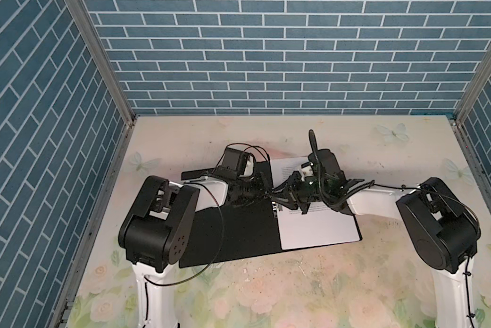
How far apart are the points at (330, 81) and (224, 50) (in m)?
0.362
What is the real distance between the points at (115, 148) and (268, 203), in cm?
60.1
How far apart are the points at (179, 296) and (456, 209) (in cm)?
65.9
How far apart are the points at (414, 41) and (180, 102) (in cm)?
80.3
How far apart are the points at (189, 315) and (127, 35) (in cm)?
79.9
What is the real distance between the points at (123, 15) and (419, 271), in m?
1.064
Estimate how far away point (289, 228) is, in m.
0.961
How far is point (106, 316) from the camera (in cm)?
81.9
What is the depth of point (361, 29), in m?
1.018
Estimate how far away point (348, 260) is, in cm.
90.7
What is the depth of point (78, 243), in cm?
97.4
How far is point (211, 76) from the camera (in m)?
1.153
